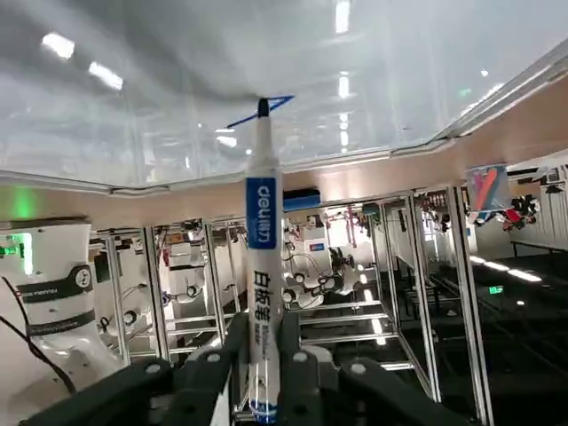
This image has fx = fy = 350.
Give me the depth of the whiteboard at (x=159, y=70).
0.11 meters
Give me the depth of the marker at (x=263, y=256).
0.13 meters
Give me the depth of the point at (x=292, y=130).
0.20 meters
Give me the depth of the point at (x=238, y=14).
0.08 meters
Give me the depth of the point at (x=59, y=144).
0.17 meters
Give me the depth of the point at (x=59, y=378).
0.62 meters
